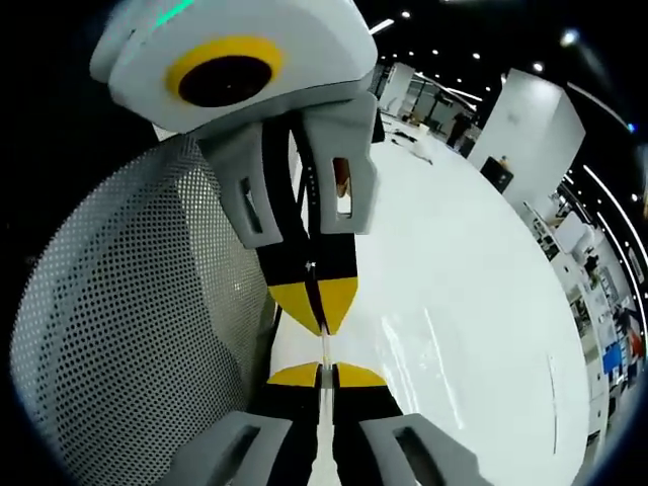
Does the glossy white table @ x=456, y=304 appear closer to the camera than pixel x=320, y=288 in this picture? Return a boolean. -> false
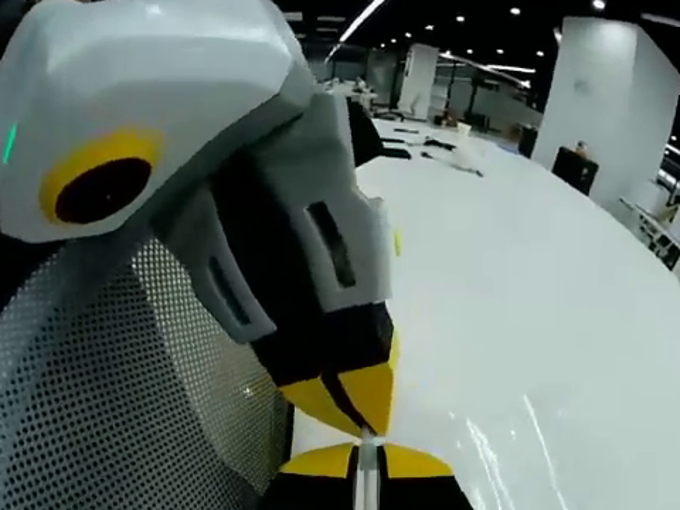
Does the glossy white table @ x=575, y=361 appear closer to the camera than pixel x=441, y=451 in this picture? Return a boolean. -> false
